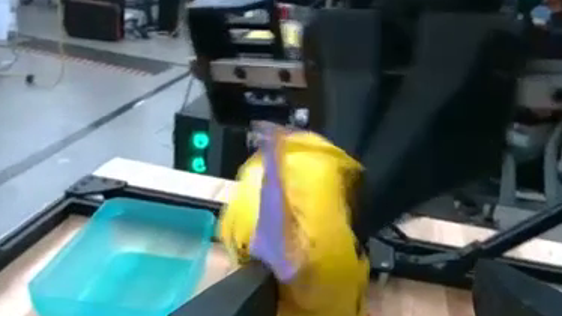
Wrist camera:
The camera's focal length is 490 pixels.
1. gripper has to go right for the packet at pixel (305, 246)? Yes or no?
no
